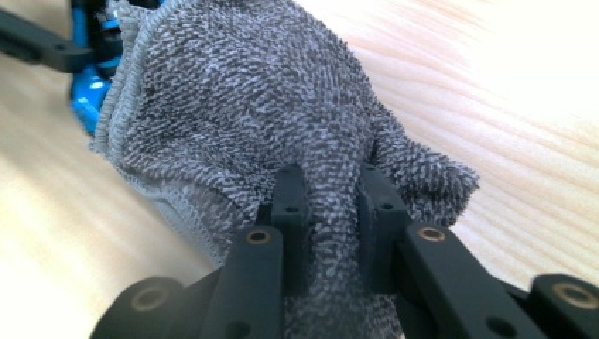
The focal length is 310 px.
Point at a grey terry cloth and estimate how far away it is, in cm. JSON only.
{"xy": [247, 120], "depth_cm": 10.4}
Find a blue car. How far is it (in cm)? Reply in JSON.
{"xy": [89, 99], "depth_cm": 15.0}
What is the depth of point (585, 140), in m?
0.160
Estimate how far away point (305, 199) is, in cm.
8.3
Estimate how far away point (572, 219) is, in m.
0.147
